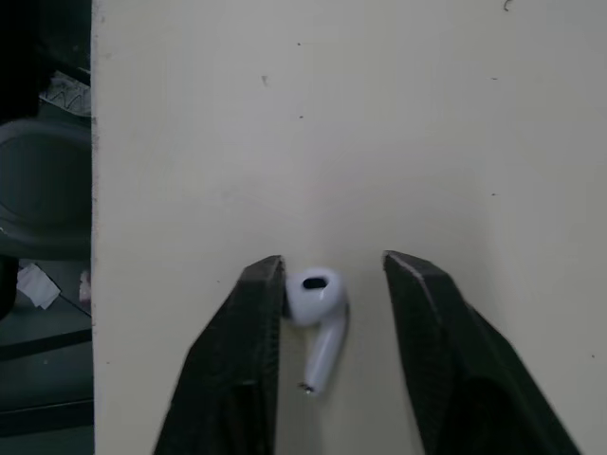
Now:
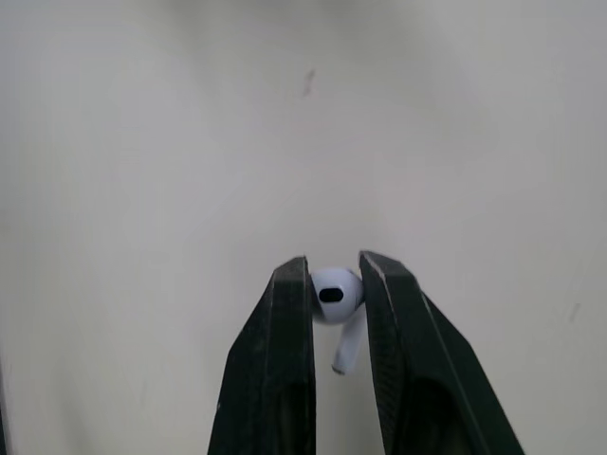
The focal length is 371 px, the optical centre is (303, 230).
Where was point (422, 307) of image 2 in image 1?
on the gripper
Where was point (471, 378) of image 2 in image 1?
on the gripper
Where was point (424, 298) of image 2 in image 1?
on the gripper
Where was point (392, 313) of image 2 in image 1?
on the gripper
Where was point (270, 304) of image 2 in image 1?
on the gripper
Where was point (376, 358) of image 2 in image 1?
on the gripper
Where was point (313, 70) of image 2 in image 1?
out of view
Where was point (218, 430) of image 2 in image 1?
on the gripper
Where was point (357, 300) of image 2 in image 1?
on the gripper
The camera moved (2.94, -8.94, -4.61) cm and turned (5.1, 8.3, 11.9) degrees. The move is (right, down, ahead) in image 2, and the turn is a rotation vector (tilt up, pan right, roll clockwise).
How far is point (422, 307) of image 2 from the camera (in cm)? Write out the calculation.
In image 1: it moves with the camera, so can't triangulate
Depth by eye ≈ 7.1 cm
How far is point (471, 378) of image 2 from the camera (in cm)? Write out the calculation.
In image 1: it moves with the camera, so can't triangulate
Depth by eye ≈ 6.2 cm
